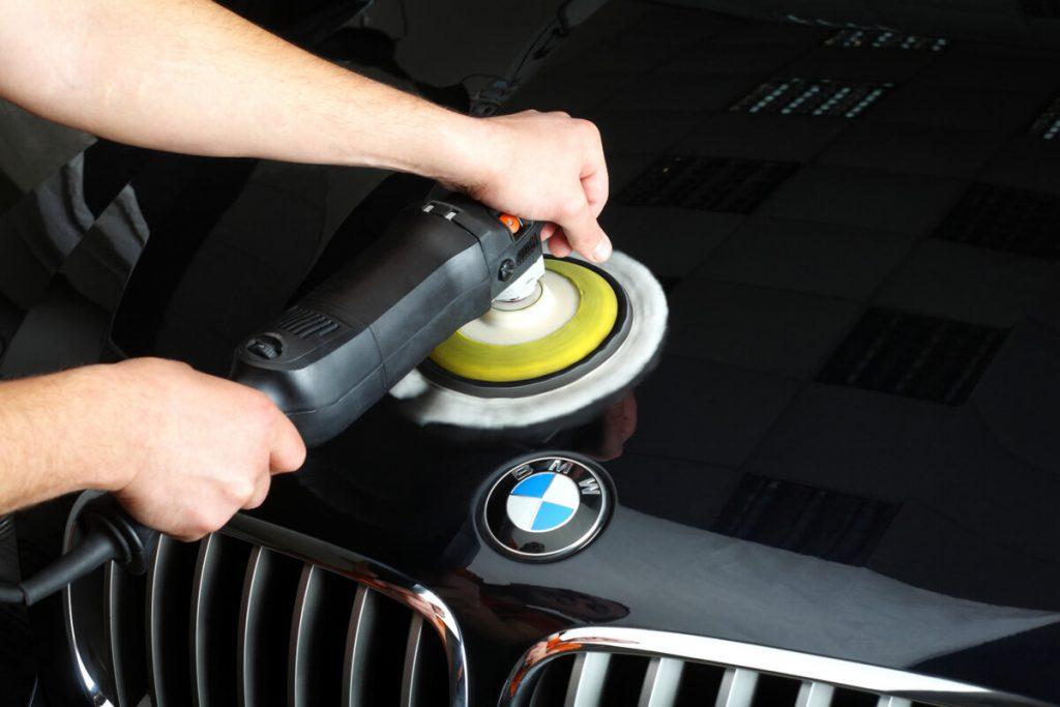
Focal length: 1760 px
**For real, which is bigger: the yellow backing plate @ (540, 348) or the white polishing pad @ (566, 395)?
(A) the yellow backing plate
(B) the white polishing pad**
(B)

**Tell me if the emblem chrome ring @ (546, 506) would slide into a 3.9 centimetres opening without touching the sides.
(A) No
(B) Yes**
(A)

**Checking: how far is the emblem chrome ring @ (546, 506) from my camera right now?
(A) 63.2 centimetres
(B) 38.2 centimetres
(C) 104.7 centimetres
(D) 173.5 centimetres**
(C)

